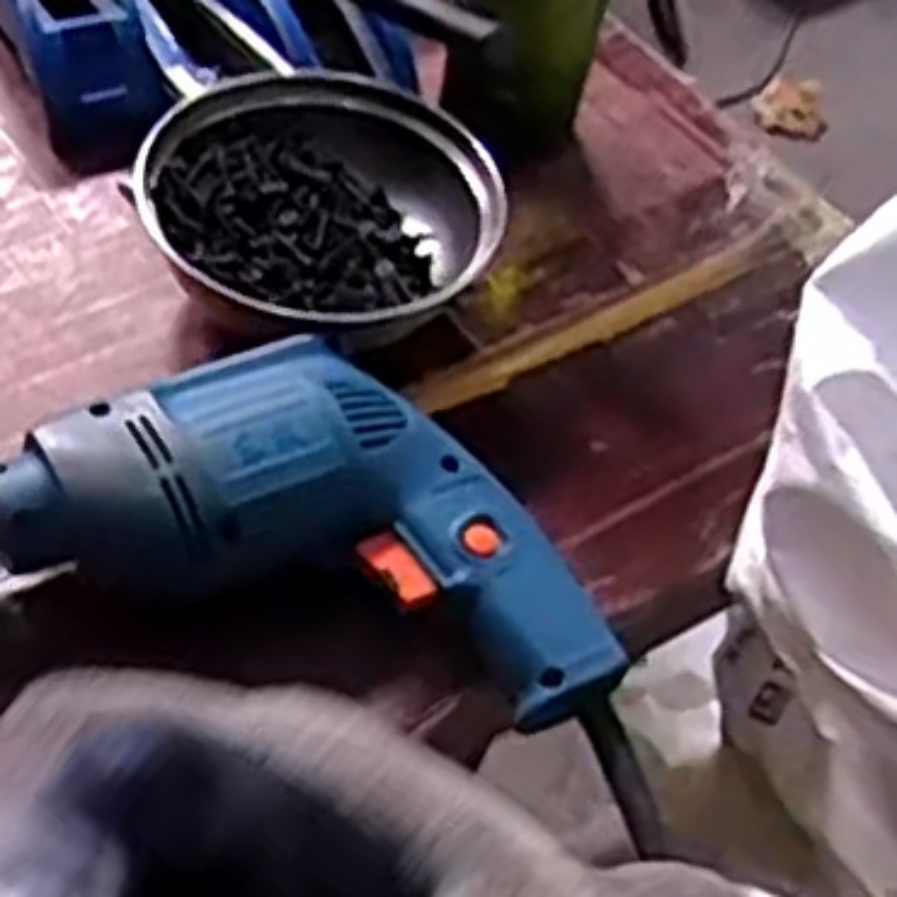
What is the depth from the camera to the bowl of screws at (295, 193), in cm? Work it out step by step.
Edges: (131, 205), (508, 205)
Physical size across the line of sight ≈ 16.5 cm
Apparent size = 508 - 131 = 377 px
Focal length ≈ 1510 px
Distance from the camera = focal length · physical size / apparent size = 1510 · 16.5 / 377 = 66.1 cm
